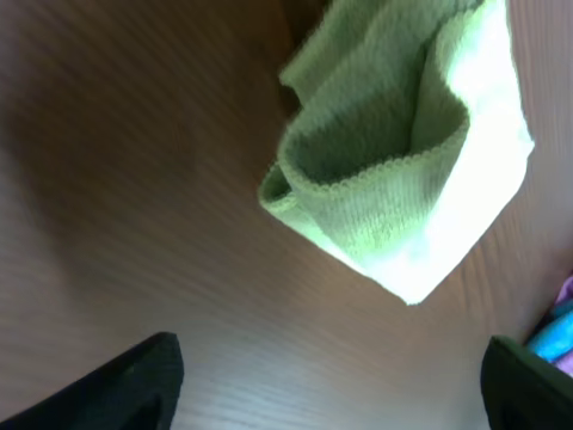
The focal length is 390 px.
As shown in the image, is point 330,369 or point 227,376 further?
point 330,369

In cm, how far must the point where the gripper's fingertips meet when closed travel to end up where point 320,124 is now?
6.8

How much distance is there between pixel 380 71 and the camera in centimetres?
11.8

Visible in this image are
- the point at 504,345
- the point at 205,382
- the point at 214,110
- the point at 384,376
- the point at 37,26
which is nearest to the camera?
the point at 504,345

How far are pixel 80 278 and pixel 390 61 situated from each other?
0.12m

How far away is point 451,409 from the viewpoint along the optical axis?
1.531 ft

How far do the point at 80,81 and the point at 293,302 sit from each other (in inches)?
5.28

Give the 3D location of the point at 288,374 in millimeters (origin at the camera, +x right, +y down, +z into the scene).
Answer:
(2, 92, 225)

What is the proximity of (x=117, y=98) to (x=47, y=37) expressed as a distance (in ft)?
0.07

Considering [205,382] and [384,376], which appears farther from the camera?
[384,376]

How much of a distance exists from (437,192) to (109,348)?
13.1cm

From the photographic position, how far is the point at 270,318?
0.641 feet

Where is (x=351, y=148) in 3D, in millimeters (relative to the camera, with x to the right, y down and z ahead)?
(23, -23, 131)

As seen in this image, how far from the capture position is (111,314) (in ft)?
0.48

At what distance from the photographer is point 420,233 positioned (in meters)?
0.14

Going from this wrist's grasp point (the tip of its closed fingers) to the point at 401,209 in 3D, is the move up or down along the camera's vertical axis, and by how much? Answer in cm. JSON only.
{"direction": "up", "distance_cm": 3.6}

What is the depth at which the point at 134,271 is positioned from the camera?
0.469 feet

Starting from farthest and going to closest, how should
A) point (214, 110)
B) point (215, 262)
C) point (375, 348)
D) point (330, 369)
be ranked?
point (375, 348) > point (330, 369) > point (215, 262) > point (214, 110)

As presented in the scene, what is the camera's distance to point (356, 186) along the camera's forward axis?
0.12 metres

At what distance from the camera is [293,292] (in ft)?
0.64

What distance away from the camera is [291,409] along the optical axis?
244mm

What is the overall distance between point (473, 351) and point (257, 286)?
13.82 inches

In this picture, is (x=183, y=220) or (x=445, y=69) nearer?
(x=445, y=69)

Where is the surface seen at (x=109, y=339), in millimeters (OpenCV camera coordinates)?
(-65, 46, 149)

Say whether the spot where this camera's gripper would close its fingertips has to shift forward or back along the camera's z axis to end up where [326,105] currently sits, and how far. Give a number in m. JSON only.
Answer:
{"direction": "forward", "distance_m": 0.024}

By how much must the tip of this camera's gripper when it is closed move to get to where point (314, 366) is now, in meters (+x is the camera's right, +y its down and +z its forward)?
(0.008, 0.059, 0.143)

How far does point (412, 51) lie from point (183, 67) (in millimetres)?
71
